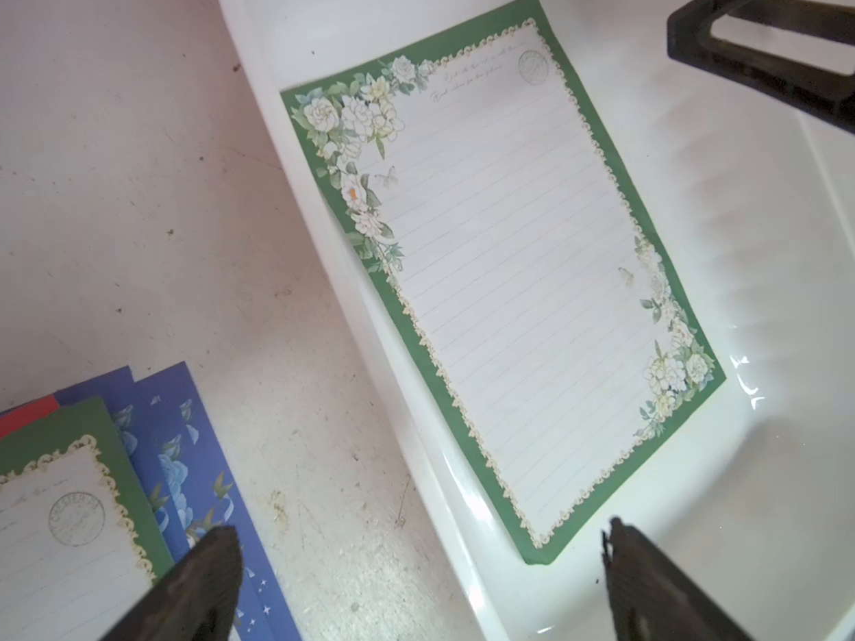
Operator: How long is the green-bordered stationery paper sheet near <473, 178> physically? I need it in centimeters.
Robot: 24.8 centimeters
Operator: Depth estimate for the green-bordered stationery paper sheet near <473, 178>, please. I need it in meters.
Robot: 0.246 meters
